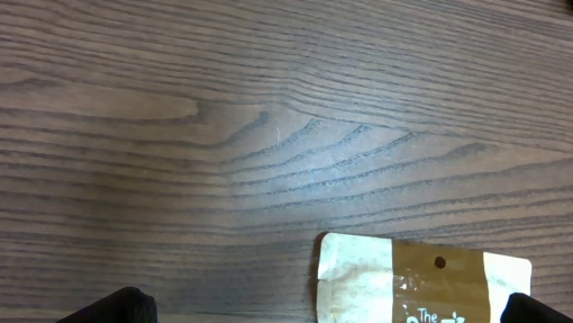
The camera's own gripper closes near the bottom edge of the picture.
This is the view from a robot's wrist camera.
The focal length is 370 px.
(1) Figure out whether the snack bag at (411, 297) lies left or right of the hand.
A) right
B) left
Solution: A
(2) Is the snack bag at (411, 297) still farther away than 20 cm along the line the tool tip is pointing?
A) No
B) Yes
Solution: A
